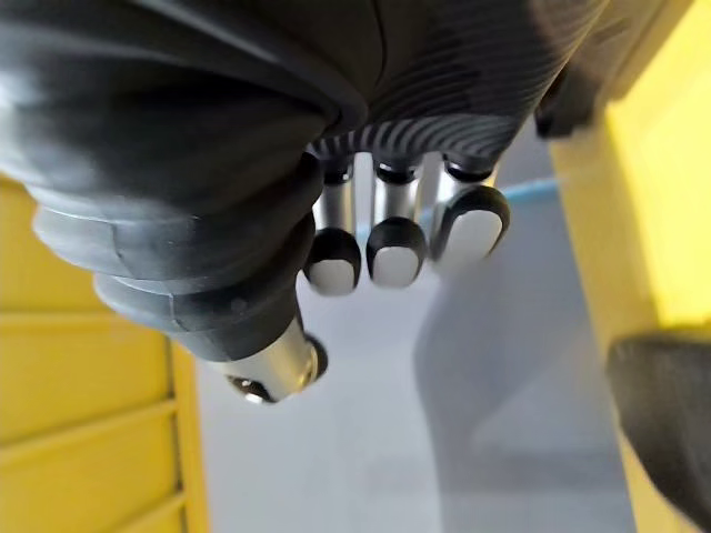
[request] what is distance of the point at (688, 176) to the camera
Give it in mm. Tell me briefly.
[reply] The depth of the point at (688, 176) is 152 millimetres.
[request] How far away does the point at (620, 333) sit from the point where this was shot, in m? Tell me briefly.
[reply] Relative to the camera, the point at (620, 333) sits at a depth of 0.200 metres.
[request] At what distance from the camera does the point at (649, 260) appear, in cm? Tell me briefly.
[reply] In camera coordinates, the point at (649, 260) has a depth of 17.9 centimetres.
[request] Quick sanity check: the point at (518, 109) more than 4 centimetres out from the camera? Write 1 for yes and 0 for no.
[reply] 1
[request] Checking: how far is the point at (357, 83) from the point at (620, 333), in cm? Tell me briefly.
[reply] As the crow flies, the point at (357, 83) to the point at (620, 333) is 22.2 centimetres.
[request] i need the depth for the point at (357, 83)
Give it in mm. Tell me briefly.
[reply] Measured from the camera, the point at (357, 83) is 64 millimetres away.
